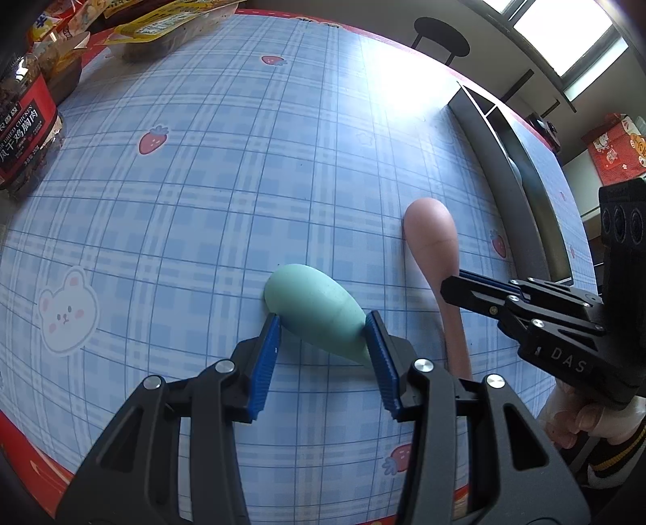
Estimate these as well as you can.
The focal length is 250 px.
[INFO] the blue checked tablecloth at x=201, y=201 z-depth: 6 in
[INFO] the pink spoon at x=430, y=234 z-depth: 6 in
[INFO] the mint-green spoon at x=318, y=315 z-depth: 5 in
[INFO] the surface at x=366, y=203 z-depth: 7 in
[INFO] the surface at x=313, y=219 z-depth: 6 in
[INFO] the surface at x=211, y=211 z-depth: 6 in
